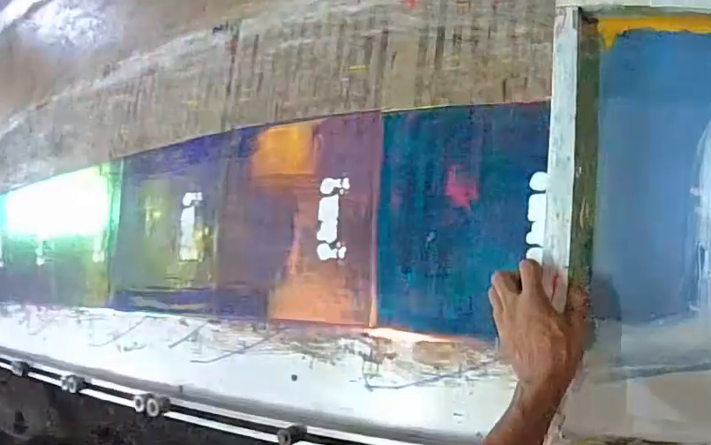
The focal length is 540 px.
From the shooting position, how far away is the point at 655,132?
547 millimetres

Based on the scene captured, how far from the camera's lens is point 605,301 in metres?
0.561

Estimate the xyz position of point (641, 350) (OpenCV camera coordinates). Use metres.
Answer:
(0.318, 0.138, 0.534)

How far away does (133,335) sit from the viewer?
0.949m

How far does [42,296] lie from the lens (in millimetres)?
1154

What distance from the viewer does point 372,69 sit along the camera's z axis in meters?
0.749

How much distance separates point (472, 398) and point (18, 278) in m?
1.218

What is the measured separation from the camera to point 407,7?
736 mm

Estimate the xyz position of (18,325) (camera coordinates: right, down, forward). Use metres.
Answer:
(-0.894, 0.197, 1.199)

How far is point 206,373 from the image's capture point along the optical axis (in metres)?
0.836

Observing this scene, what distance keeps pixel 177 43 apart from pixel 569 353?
2.887 feet

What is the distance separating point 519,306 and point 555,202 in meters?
0.124

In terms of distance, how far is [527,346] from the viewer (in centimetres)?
52.0

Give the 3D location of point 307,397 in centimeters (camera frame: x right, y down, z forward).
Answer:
(-7.2, 23.8, 73.0)

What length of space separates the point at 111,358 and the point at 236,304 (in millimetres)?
350

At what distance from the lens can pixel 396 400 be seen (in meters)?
0.668

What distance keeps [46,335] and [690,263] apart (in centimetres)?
127.8
